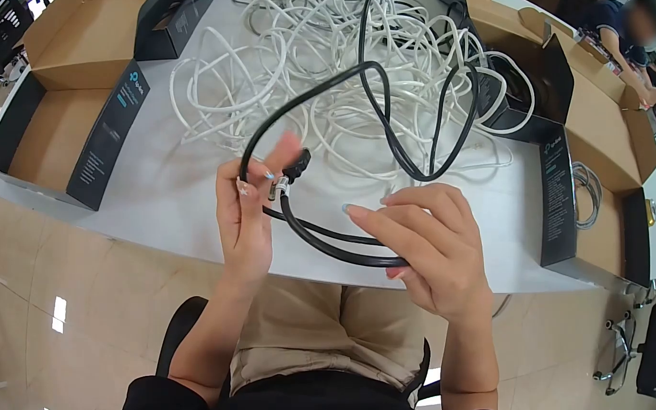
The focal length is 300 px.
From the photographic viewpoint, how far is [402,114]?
1.408 feet

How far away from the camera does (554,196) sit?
374mm

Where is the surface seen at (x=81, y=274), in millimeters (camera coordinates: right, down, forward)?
(-1166, 355, 1009)

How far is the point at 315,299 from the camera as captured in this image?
52.0 centimetres

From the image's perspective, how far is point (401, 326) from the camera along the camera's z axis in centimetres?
51.8

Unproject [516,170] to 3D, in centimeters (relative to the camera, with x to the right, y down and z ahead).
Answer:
(32.2, -5.4, 42.4)

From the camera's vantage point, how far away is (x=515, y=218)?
15.60 inches

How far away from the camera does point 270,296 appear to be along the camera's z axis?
520 mm

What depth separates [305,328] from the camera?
478 mm

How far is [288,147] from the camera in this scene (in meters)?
0.385

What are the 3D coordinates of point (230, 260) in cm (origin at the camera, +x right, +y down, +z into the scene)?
(-8.5, 5.0, 24.6)

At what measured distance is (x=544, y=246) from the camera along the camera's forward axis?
14.76 inches
